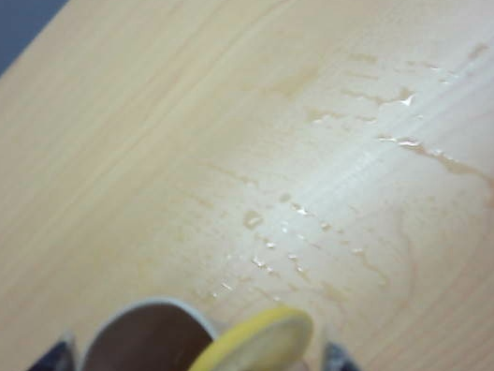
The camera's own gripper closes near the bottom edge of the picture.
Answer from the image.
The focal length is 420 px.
What's the straight-line gap from fingertip to the lemon slice at (247, 356), in cm? Tell me briefly.
Answer: Roughly 3.2 cm.
